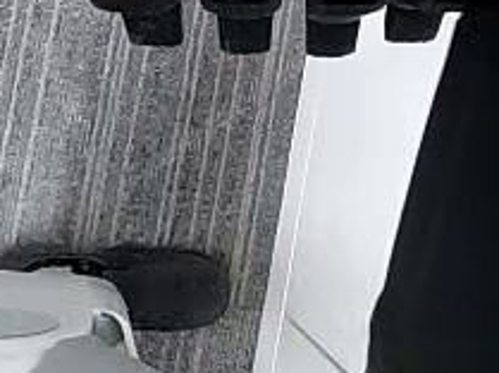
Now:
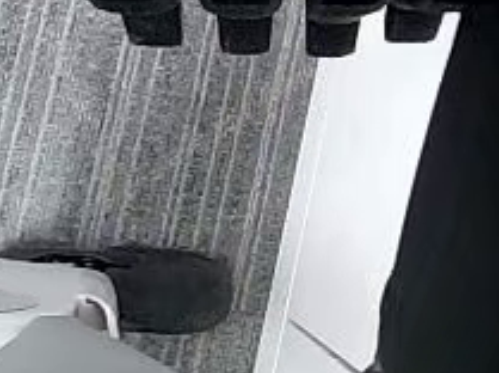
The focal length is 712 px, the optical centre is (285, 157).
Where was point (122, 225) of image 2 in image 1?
[118, 226]
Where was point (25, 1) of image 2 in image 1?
[9, 3]
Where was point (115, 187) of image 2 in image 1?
[109, 188]
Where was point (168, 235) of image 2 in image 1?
[163, 233]
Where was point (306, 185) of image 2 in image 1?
[299, 180]
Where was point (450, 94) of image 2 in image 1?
on the gripper
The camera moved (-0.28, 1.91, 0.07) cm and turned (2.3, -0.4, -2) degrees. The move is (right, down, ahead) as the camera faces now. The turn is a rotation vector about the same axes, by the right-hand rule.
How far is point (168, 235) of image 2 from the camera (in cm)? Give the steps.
In image 1: (163, 233)
Lens distortion: small
Without the rotation = (163, 233) rotated by (-2.3, 0.4, 2) degrees = (164, 258)
Parallax in y = 258 − 235 = 23 px
Pixels from centre = 258 − 157 = 101 px
Depth = (focal length × move down − pixels from centre × move ahead) / parallax = (712 × 1.91 − 101 × 0.07) / 23 = (1359.92 − 7.07) / 23 = 1352.85 / 23 = 58.8 cm
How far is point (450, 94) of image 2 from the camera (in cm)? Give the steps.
In image 1: it moves with the camera, so can't triangulate
Estimated depth ≈ 6.9 cm
